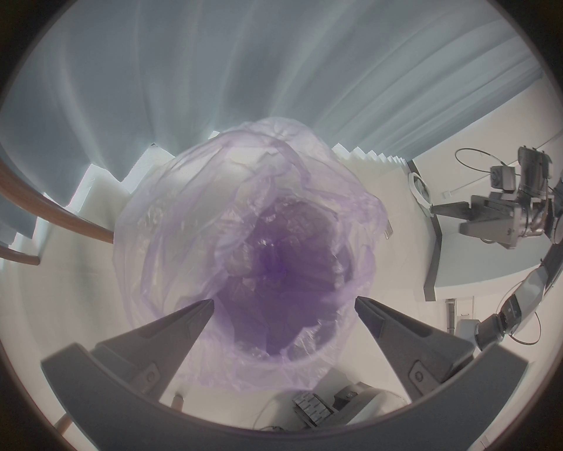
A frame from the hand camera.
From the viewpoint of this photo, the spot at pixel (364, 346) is 483 millimetres away.
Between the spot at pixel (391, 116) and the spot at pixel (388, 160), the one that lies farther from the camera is the spot at pixel (388, 160).
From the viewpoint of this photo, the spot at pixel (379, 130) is 679 millimetres away.
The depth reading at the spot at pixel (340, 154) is 781 millimetres.
